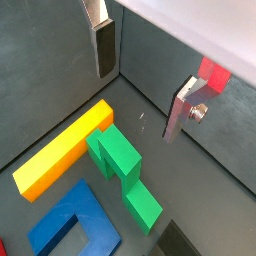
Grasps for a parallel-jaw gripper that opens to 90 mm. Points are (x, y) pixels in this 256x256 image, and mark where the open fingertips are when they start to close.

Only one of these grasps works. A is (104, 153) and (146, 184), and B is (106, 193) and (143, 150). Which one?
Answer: B

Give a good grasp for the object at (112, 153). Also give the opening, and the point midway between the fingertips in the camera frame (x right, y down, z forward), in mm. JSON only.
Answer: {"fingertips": [[96, 170], [129, 140]], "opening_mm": 65, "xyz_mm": [-17, 30, 247]}

